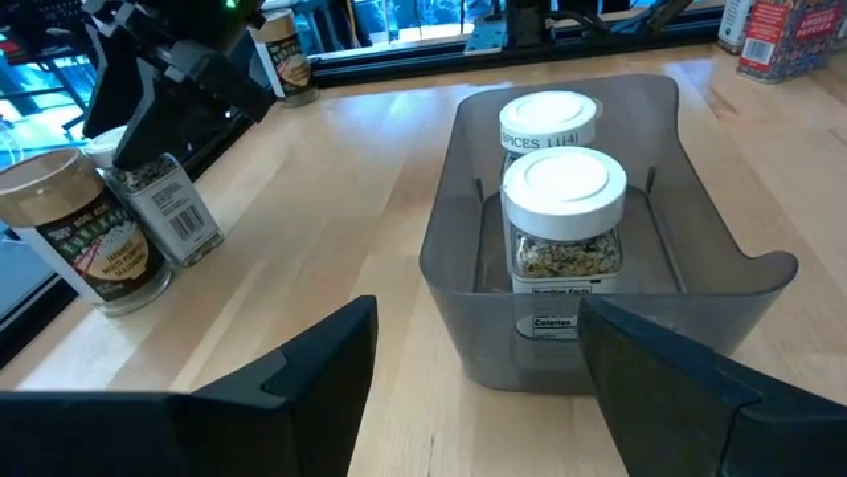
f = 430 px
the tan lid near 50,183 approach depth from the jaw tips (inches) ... 6
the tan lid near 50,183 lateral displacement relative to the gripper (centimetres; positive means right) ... -24
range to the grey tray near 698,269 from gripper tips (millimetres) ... 190
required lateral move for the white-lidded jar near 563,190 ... right
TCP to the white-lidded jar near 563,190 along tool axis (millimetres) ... 55
